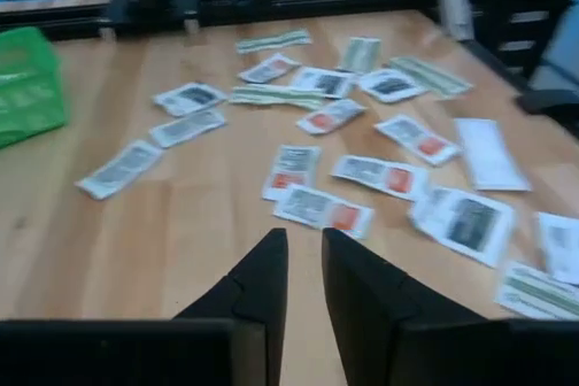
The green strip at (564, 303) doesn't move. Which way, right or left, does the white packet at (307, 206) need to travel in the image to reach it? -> right
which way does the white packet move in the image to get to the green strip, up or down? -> down
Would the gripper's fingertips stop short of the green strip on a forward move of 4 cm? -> yes
